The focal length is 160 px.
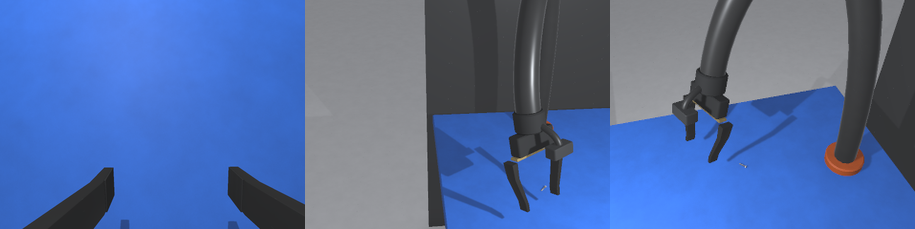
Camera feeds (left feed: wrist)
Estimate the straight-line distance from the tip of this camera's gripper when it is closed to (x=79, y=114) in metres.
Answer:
0.12

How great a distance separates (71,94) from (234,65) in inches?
7.54

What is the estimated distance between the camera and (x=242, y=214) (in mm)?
148

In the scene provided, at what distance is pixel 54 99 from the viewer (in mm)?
177

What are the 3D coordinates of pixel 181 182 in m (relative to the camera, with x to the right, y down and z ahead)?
(0.028, 0.067, 0.155)

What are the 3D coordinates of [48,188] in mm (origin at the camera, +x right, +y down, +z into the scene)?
(-102, 72, 154)

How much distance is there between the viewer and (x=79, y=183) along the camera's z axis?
0.509 ft

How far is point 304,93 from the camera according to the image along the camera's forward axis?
177mm

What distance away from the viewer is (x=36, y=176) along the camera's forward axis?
0.515 feet

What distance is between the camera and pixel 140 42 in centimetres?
19.4

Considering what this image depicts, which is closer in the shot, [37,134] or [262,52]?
[37,134]

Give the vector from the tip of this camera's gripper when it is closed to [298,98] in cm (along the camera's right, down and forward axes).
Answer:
(14.9, -6.5, 6.2)

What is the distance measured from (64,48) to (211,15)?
0.19 meters

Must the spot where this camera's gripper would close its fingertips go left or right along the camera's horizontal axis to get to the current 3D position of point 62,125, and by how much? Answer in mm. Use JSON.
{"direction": "left", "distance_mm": 110}

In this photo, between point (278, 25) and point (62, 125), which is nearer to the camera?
point (62, 125)

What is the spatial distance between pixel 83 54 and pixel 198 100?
14.7 cm

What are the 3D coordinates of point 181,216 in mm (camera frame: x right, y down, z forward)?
(28, 95, 148)

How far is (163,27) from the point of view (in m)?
0.20

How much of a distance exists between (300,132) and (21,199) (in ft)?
0.95

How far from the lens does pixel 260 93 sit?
0.18 m

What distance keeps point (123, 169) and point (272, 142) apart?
15.5 cm

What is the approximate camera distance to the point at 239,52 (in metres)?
0.19

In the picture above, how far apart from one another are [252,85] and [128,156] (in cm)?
15.9

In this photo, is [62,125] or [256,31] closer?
[62,125]
